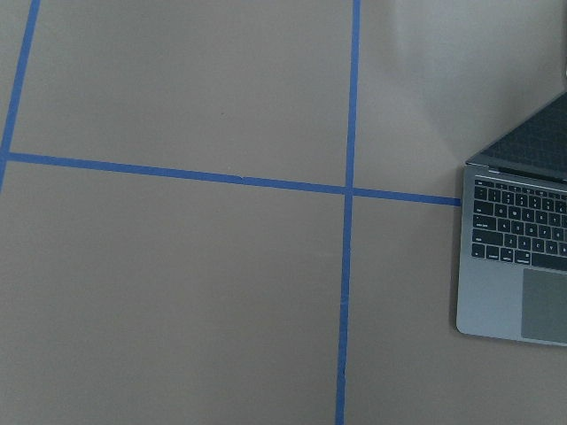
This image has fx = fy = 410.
depth to the spot at (213,242) - 18.9 inches
Euclidean distance the spot at (171,68) to the spot at (178,132) - 3.3 inches
range to the spot at (171,68) - 20.1 inches
camera depth of the spot at (63,306) - 17.7 inches
sensor-to-spot at (319,387) distance - 18.5 inches
estimated 3D distance, the spot at (530,87) to the spot at (63,306) - 26.0 inches
Euclidean the spot at (213,242)–the spot at (319,387) - 8.1 inches
